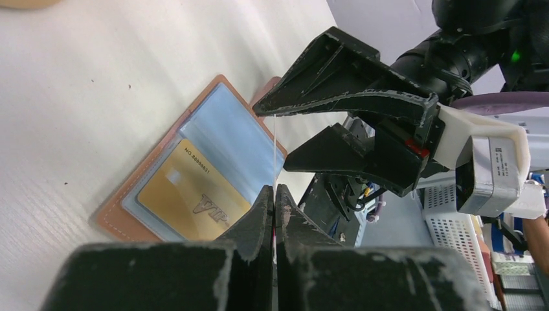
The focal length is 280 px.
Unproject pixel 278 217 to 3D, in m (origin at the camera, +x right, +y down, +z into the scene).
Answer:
(0.000, 0.021, 0.099)

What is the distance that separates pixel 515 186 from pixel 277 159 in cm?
18.6

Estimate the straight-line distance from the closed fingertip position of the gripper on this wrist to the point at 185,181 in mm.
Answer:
71

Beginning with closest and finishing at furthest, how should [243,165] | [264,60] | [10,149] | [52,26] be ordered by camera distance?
[10,149]
[52,26]
[243,165]
[264,60]

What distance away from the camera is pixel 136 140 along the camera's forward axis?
0.176 meters

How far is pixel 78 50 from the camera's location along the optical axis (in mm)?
160

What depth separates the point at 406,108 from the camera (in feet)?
0.567

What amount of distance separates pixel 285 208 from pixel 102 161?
0.116 metres

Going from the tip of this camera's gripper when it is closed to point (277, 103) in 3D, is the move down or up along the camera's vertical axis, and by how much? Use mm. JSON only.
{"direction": "up", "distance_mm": 58}

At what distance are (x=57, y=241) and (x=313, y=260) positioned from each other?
0.153 meters

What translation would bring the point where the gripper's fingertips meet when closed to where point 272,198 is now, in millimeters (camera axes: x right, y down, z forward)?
(-1, 0, -27)

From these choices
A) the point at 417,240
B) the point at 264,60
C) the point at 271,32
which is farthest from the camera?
the point at 417,240

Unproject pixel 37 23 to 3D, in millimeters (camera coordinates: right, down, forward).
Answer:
(-128, -71, 148)

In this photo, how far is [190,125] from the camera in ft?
0.669

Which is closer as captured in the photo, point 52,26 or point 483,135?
point 52,26

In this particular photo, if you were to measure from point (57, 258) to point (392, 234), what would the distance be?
504 mm

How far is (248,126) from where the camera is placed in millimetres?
254

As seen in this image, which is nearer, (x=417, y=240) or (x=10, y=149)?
(x=10, y=149)

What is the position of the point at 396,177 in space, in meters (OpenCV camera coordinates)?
(0.106, 0.019, 0.251)

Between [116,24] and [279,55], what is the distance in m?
0.197

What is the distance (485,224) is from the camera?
1.220 meters

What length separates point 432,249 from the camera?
3.3cm

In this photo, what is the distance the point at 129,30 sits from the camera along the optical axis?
18.9cm

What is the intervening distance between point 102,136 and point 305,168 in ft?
0.575

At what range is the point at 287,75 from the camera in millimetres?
218

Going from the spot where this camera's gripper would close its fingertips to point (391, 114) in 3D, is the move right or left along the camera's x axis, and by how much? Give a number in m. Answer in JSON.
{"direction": "right", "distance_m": 0.076}

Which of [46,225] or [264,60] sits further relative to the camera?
[264,60]
